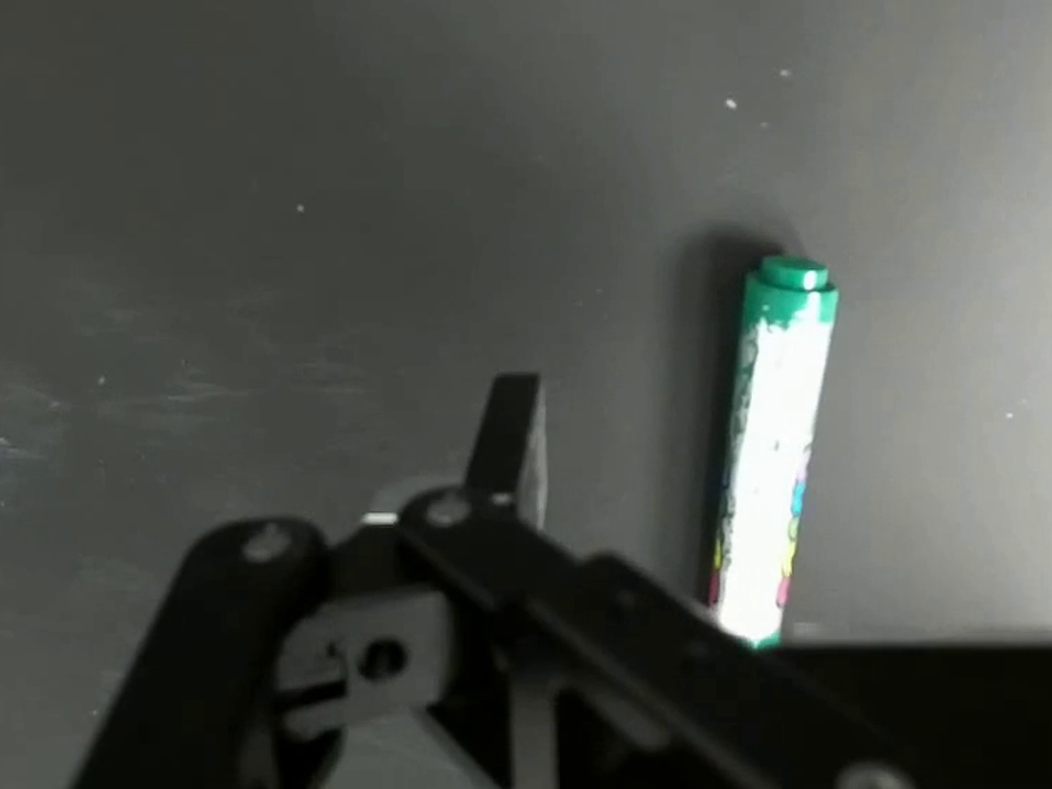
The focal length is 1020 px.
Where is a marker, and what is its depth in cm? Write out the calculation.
Position in the image: (773, 447)
Edges: (723, 440), (811, 455)
Apparent size = √((811 − 723)² + (455 − 440)²) = 89 px
Actual size ≈ 1.9 cm
Distance from the camera = focal length × actual size ÷ apparent size = 1020 × 1.9 ÷ 89 = 21.8 cm
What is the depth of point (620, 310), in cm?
23.2
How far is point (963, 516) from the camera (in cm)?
24.8
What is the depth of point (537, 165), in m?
0.224
